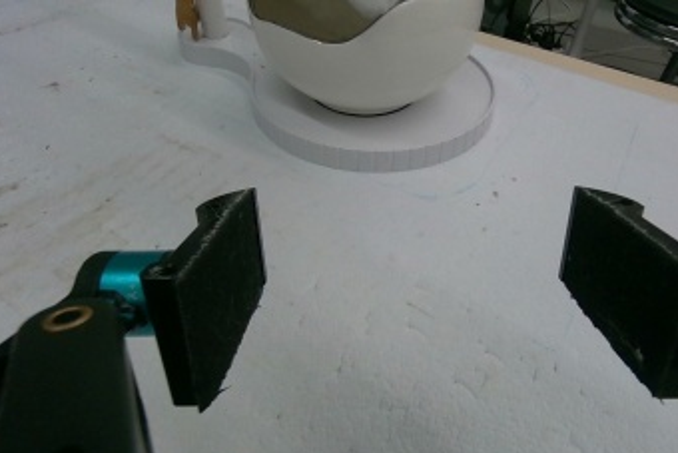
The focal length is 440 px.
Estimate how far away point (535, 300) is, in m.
0.20
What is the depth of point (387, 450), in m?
0.15
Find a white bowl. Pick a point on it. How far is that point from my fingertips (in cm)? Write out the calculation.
Where the fingertips would meet: at (412, 264), depth ≈ 11.2 cm
White bowl: at (371, 74), depth ≈ 22.4 cm
Forward = object depth − fingertip depth = 22.4 − 11.2 = 11.2 cm
Right of the fingertips ≈ -1.2 cm
Down from the fingertips ≈ -9.1 cm
Total distance = √(forward² + right² + down²) = √(11.2² + (-1.2)² + (-9.1)²) = 14.5 cm
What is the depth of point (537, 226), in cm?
22.9
